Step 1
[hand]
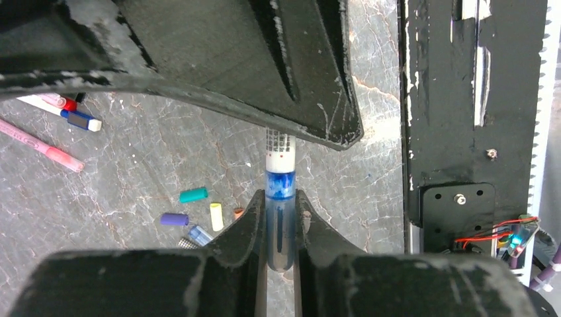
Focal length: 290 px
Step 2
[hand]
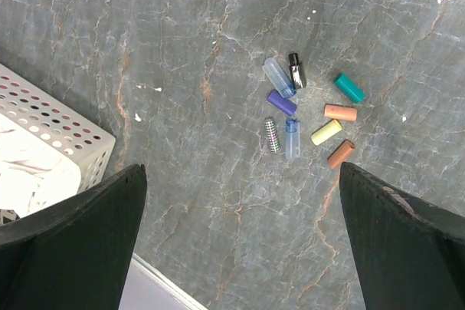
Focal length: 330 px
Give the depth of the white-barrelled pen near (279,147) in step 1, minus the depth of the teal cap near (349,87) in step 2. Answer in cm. -20.7 cm.
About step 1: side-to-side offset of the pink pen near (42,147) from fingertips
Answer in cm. Left by 26.8 cm.
